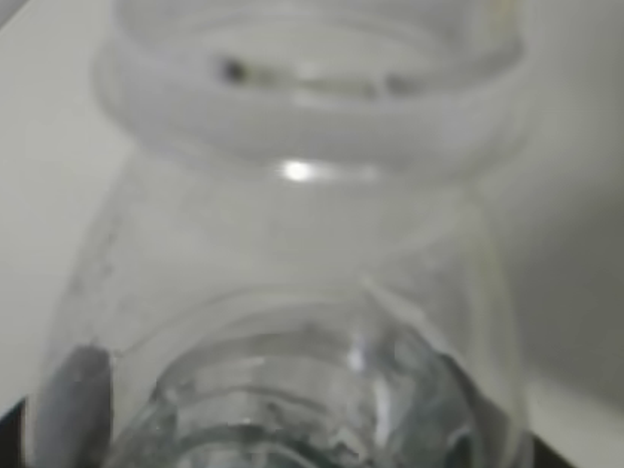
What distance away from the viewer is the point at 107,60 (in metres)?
0.35

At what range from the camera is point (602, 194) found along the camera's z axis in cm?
24.2

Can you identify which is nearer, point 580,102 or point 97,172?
point 580,102

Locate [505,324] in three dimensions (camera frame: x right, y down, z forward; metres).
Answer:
(0.059, 0.027, 0.233)

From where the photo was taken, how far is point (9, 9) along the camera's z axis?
1.291 ft

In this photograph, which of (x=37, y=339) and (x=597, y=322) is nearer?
(x=597, y=322)

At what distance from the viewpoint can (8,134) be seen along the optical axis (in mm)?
343

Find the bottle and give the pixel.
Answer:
(297, 304)

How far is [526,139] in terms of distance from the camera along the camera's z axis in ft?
0.85

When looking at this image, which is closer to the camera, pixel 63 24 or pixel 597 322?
pixel 597 322

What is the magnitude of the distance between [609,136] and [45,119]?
243mm

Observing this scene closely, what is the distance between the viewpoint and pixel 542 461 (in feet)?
0.31

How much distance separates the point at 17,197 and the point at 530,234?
21.8 centimetres

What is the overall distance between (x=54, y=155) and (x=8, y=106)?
50 millimetres

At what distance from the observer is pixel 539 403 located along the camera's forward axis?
21.8 cm

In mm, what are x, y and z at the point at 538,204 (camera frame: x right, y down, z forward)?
(73, -10, 246)

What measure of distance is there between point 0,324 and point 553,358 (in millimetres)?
207

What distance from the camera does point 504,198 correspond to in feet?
0.82
